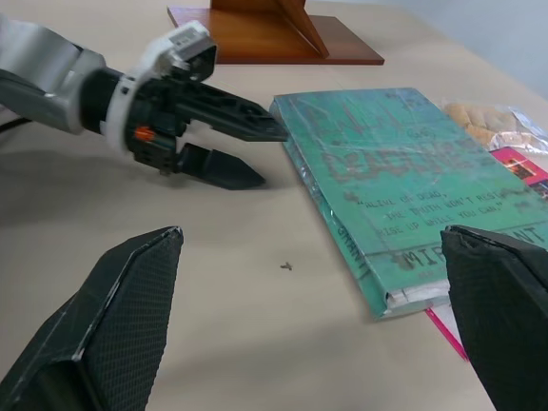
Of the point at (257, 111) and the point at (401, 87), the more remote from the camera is the point at (401, 87).
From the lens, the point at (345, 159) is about 0.316 meters away.
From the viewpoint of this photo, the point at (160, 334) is 0.083 meters away.
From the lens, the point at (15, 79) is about 0.234 meters away.
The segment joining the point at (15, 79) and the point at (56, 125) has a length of 0.036 meters.
